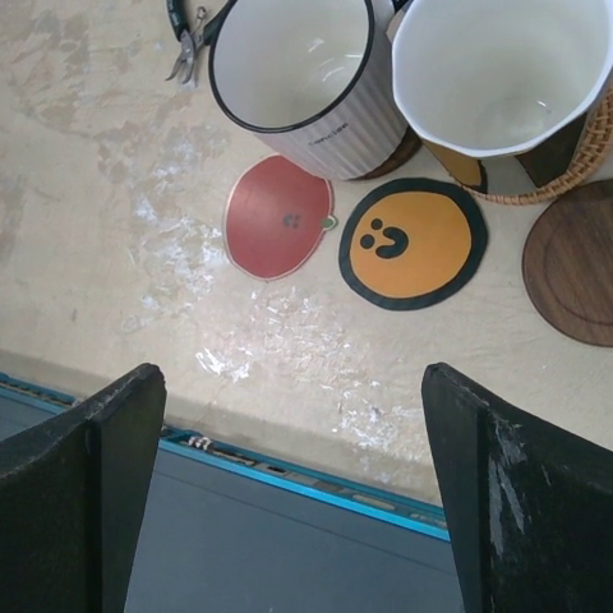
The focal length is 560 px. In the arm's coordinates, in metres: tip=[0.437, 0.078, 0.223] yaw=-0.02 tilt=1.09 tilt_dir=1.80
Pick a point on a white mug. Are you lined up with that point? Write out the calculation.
White mug: at (302, 75)
Going straight down, the gripper lands at: (444, 383)
Error right in the picture ≈ -0.057 m
Error up in the picture ≈ 0.171 m
Picture right, in the arm's axes = (cos(yaw), sin(yaw)) = (cos(-0.02), sin(-0.02)) = (1.000, -0.020)
Picture up, in the arm's axes = (-sin(yaw), cos(yaw)) = (0.020, 1.000)
Move = error right * picture right + error up * picture up = -0.057 * (1.000, -0.020) + 0.171 * (0.020, 1.000) = (-0.054, 0.172) m
Target = tip + move = (0.437, 0.078) + (-0.054, 0.172) = (0.383, 0.250) m
Distance to move = sqrt((-0.054)^2 + 0.172^2) = 0.180 m
Lined up (within 0.02 m)? 0.180 >= 0.02, so no
